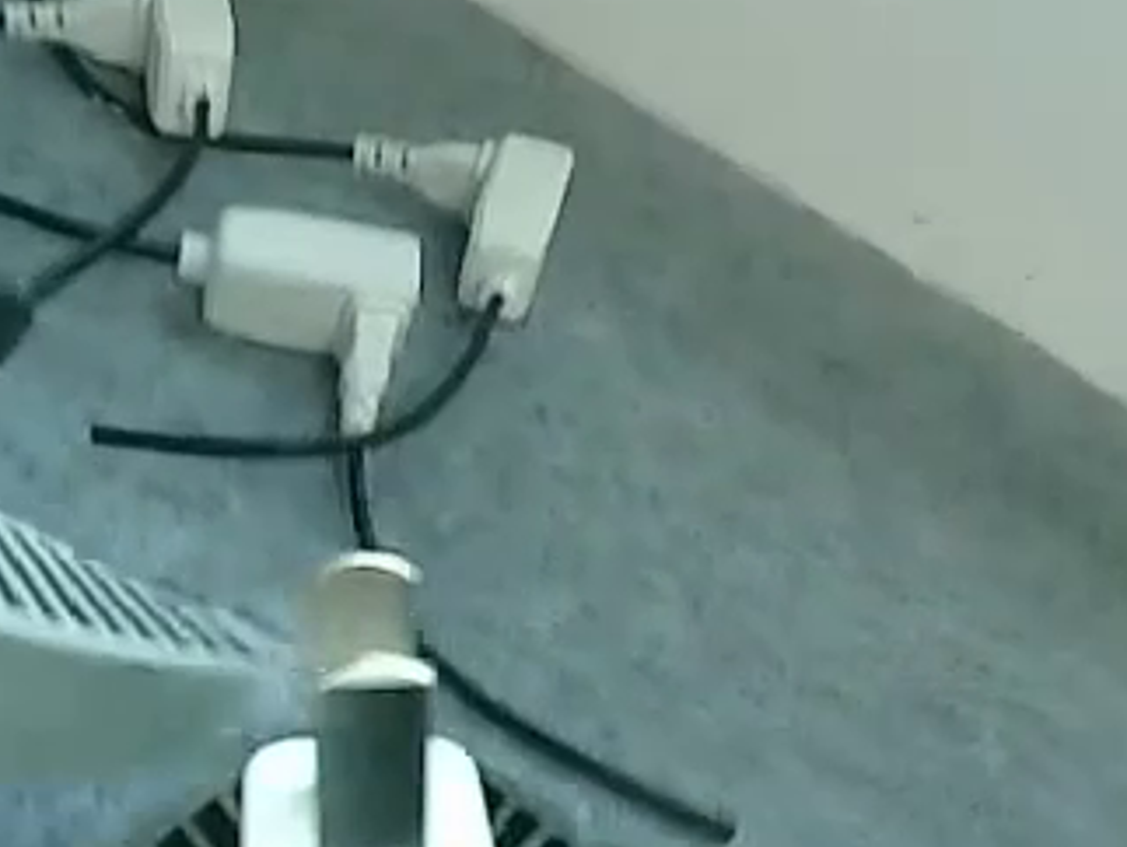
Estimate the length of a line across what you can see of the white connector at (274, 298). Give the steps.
Physical size ≈ 5.5 cm
Endpoints: (180, 267), (399, 340)
Apparent size = √((399 − 180)² + (340 − 267)²) = 231 px
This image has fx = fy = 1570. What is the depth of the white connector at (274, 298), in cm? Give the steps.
Distance from the camera = focal length × physical size / apparent size = 1570 × 5.5 / 231 = 37.4 cm
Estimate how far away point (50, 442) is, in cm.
34.1
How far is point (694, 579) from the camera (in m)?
0.371
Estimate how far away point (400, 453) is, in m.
0.371
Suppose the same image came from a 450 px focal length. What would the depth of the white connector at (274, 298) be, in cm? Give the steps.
Distance from the camera = focal length × physical size / apparent size = 450 × 5.5 / 231 = 10.7 cm
